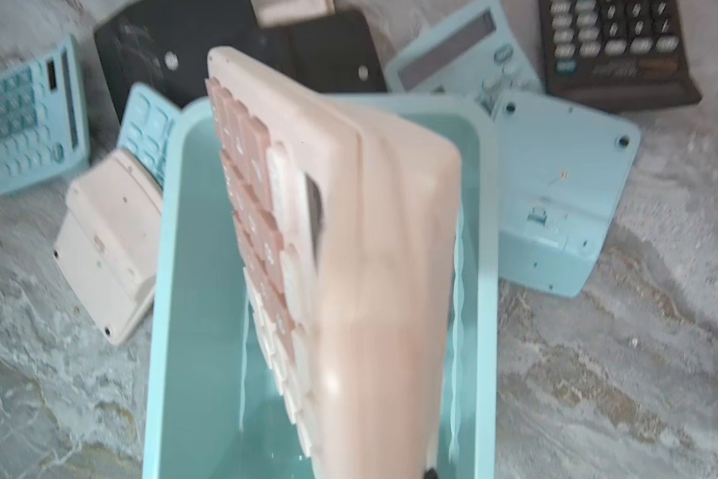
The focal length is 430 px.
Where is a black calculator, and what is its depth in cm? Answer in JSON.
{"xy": [610, 18], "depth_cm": 39.0}
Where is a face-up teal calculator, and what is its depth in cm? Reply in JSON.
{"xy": [36, 127], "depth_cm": 44.2}
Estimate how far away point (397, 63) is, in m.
0.40
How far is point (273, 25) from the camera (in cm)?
39.3
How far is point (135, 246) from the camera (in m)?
0.37
